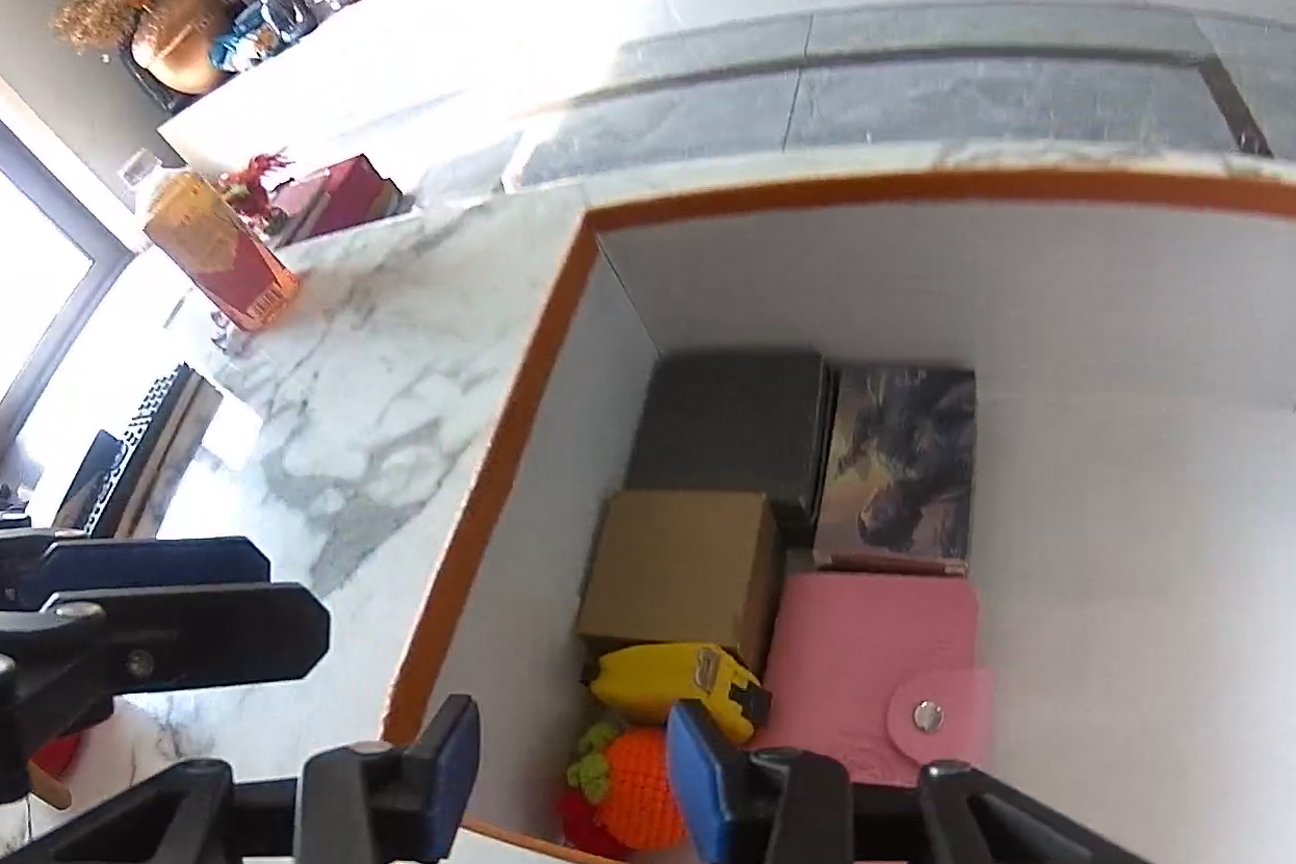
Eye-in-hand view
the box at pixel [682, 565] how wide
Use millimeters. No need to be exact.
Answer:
around 65 millimeters
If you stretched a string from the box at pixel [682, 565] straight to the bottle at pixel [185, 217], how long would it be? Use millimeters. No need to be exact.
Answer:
around 482 millimeters
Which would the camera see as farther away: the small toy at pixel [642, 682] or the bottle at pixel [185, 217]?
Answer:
the bottle
